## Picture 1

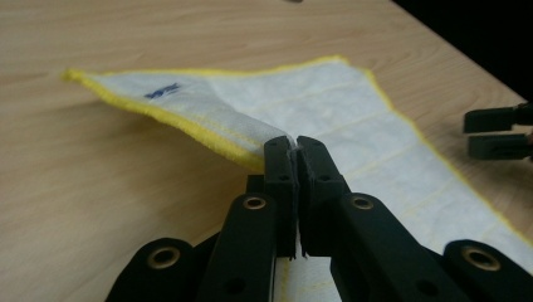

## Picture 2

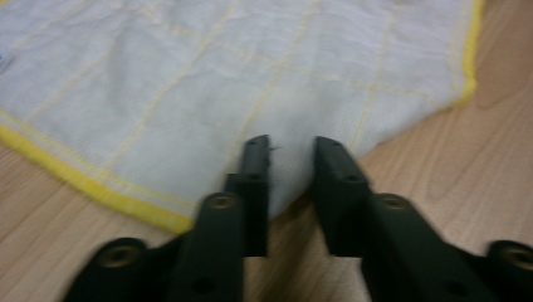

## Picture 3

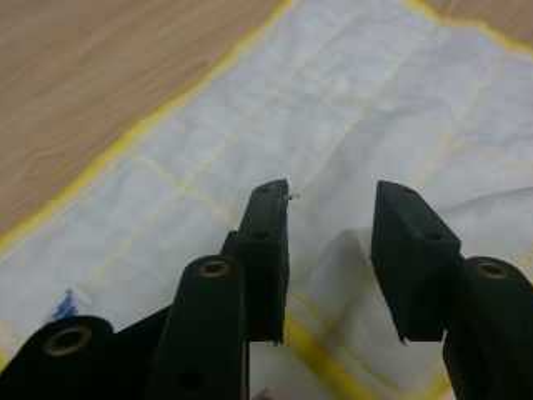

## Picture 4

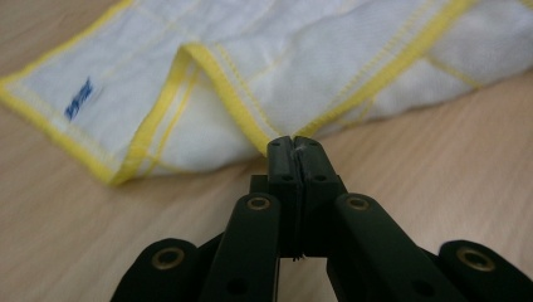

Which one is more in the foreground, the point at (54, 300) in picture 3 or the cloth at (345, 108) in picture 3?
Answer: point at (54, 300) in picture 3
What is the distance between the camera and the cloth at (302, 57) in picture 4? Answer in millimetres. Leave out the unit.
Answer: 141
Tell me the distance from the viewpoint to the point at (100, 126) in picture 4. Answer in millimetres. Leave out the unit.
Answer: 148
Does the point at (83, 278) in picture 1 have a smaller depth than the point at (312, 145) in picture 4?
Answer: Nope.
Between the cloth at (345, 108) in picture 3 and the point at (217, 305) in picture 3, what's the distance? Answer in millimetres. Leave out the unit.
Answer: 150
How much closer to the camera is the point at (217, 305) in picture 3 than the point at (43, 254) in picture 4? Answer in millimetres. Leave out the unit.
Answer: 57
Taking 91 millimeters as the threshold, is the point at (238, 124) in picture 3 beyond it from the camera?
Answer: Yep.
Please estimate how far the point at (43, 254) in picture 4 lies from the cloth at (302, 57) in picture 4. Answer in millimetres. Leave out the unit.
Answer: 151
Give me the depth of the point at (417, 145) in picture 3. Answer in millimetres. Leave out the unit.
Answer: 171
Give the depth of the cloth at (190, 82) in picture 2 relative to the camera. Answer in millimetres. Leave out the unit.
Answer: 139
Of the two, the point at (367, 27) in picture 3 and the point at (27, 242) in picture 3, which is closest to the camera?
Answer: point at (27, 242) in picture 3
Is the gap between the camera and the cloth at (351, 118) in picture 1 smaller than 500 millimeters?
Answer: Yep.
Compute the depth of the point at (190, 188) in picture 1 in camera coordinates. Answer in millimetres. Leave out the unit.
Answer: 174
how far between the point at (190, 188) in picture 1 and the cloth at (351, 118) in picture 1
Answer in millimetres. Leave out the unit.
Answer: 167
